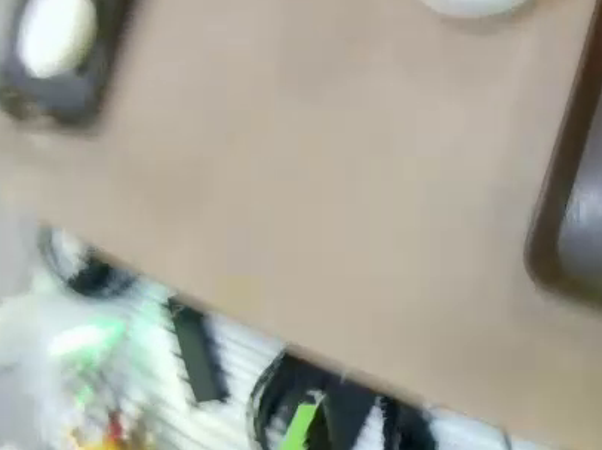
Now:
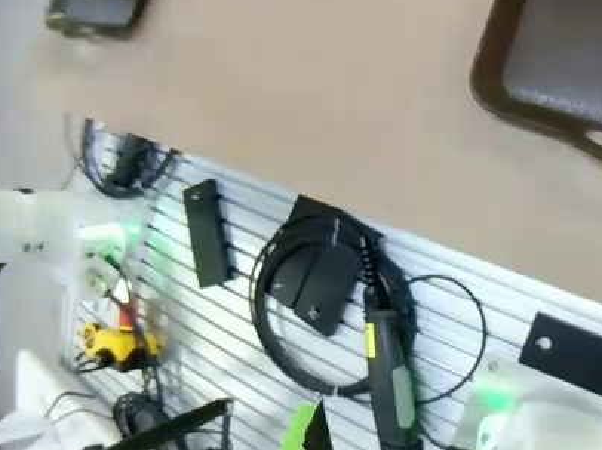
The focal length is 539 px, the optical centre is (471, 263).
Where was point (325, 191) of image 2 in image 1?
[345, 359]
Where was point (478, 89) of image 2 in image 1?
[534, 265]
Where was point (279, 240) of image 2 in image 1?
[278, 370]
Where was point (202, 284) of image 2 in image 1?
[193, 406]
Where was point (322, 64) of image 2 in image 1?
[331, 206]
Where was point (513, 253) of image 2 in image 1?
[568, 437]
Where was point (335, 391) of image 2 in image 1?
out of view
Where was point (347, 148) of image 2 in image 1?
[370, 313]
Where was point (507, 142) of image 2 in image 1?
[563, 319]
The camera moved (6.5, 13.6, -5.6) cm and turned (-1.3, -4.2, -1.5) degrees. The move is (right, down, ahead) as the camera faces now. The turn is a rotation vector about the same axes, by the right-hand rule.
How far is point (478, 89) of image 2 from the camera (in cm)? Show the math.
Match in image 1: (534, 265)
Lens distortion: too large to triangulate
Depth: about 42.2 cm
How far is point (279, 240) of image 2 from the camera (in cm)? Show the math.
Match in image 1: (278, 370)
Lens distortion: too large to triangulate
Depth: about 66.1 cm
